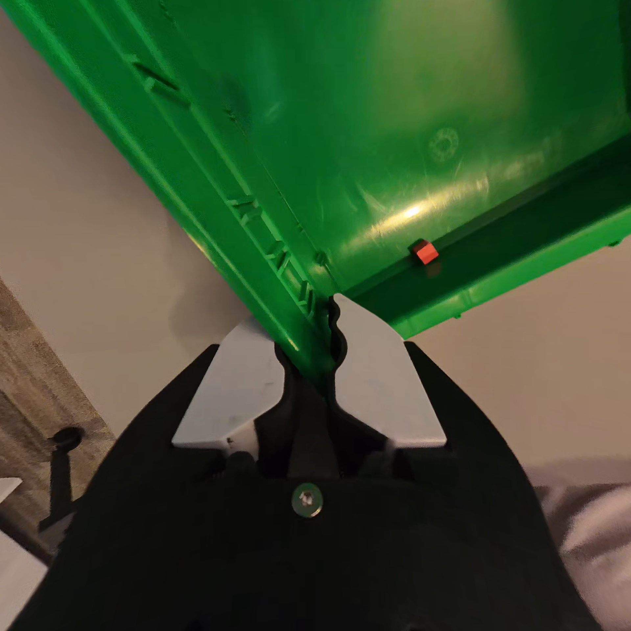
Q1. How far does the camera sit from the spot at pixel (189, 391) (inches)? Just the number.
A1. 3.0

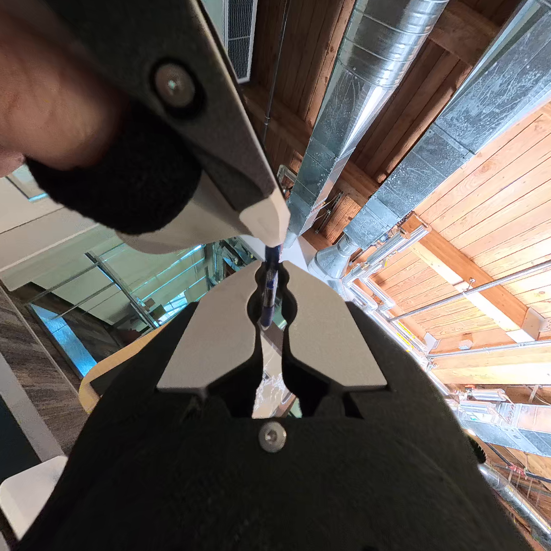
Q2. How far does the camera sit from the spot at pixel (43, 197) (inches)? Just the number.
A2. 99.9

